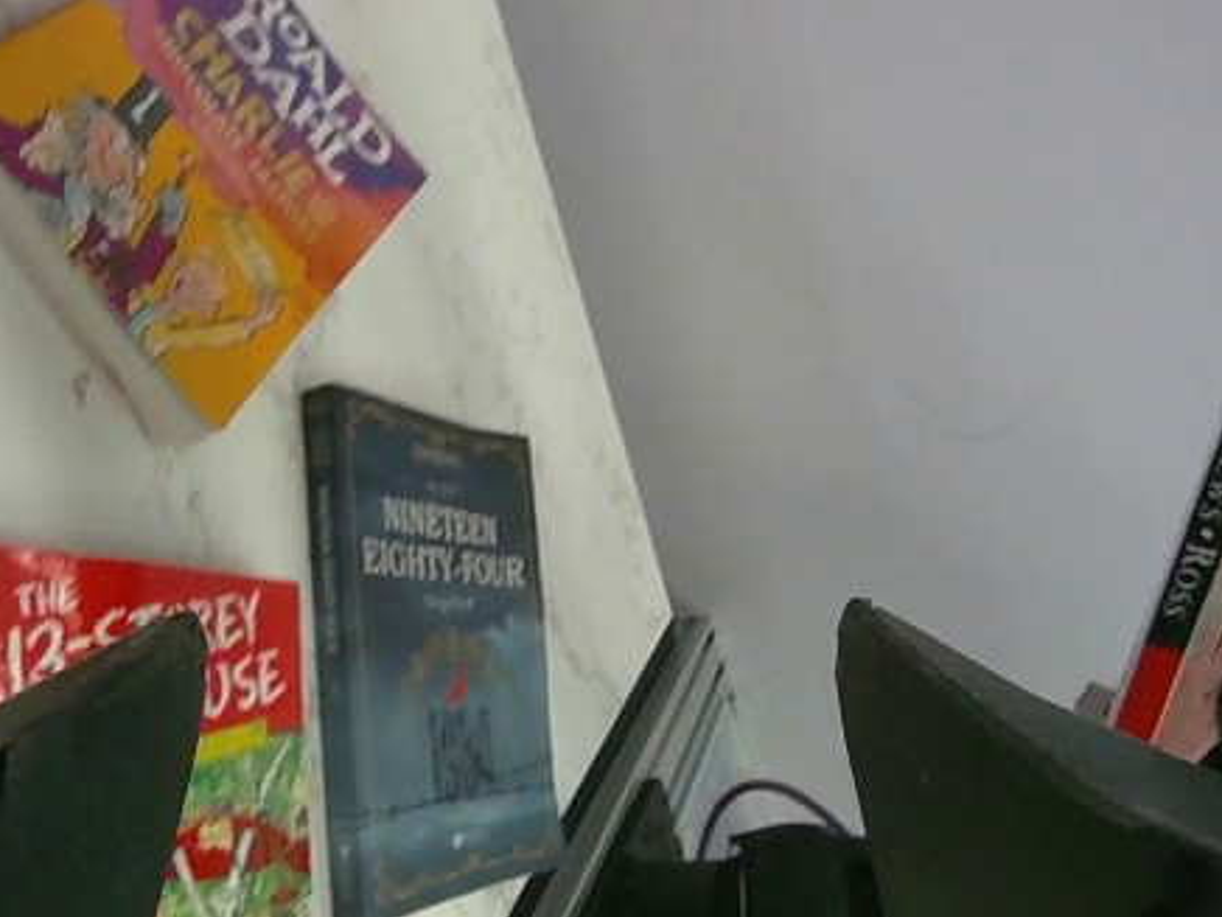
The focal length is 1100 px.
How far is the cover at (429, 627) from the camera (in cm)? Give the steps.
Real size ≈ 20.6 cm
Opposite edges: (414, 412), (448, 896)
Size in the image = √((448 - 414)² + (896 - 412)²) = 485 px
Depth = focal length · real size / size in the image = 1100 · 20.6 / 485 = 46.7 cm
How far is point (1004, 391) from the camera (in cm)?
75.8
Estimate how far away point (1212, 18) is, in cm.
64.1
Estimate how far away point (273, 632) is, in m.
0.375
